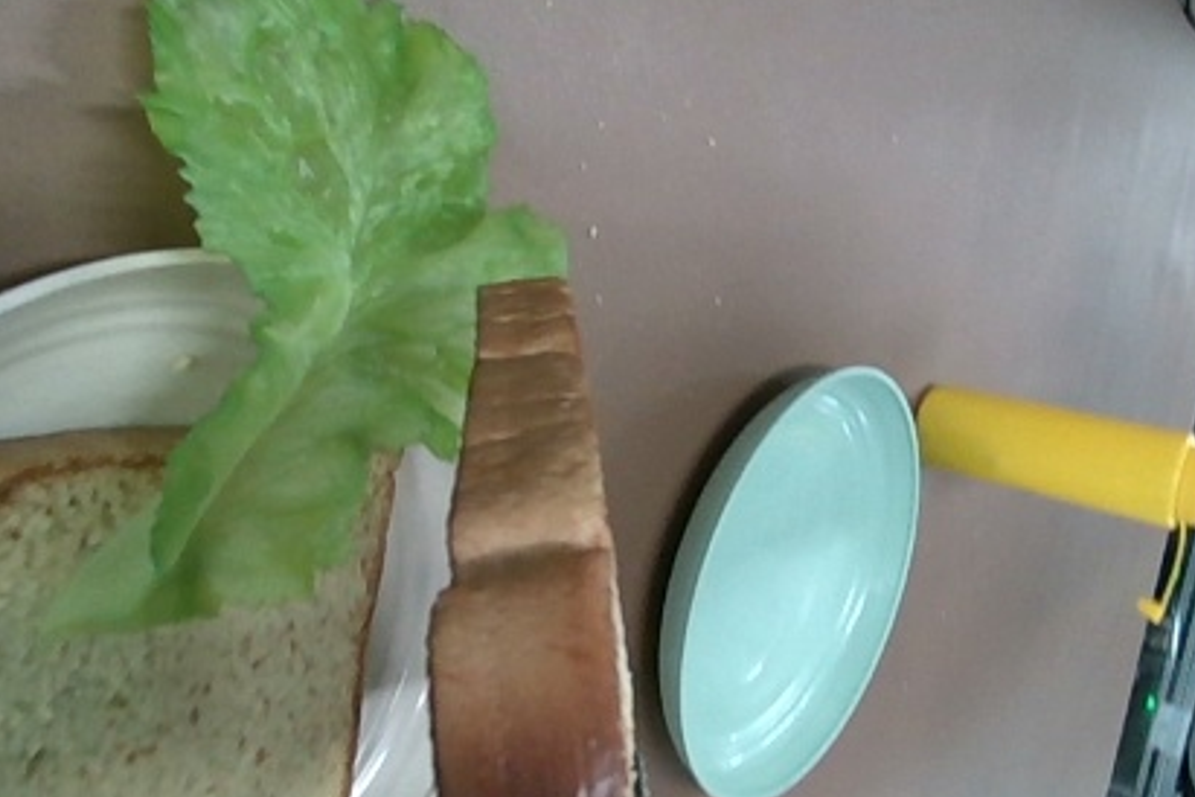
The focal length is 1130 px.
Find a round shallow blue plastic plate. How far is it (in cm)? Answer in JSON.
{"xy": [792, 559], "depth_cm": 52.6}
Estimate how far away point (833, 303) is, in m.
0.515
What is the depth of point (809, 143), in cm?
46.9
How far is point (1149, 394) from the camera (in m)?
1.073
